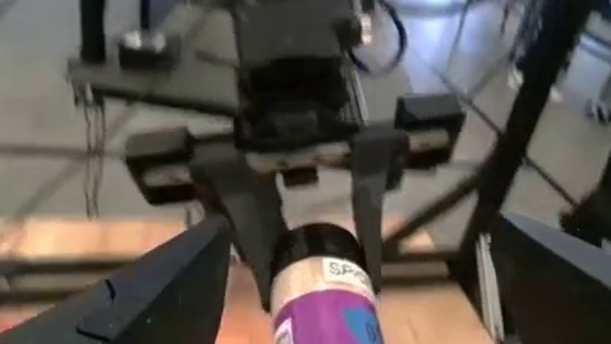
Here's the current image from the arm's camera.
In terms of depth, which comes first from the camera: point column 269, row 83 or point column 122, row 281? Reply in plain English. The nearer one is point column 122, row 281.
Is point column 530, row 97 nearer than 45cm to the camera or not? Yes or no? no
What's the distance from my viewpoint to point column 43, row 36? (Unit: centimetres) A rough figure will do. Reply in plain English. 359cm.
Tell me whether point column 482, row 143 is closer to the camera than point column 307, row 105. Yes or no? no
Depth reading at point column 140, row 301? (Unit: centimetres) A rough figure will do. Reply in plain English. That's 7cm.
